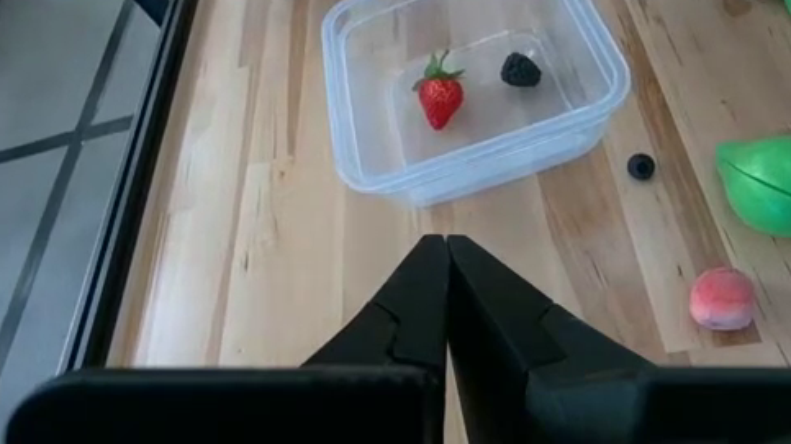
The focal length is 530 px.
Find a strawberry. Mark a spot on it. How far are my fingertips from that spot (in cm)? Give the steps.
Where the fingertips would meet: at (454, 263), depth ~ 11.0 cm
Strawberry: at (439, 89), depth ~ 35.8 cm
Forward = object depth - fingertip depth = 35.8 - 11.0 = 24.8 cm
Right of the fingertips ~ 1.3 cm
Down from the fingertips ~ -7.4 cm
Straight-line distance = sqrt(forward**2 + right**2 + down**2) = sqrt(24.8**2 + 1.3**2 + (-7.4)**2) = 25.9 cm
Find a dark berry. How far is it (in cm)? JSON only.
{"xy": [519, 74], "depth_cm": 36.0}
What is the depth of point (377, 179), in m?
0.298
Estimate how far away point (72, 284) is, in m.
1.731
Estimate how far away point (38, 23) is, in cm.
283.0
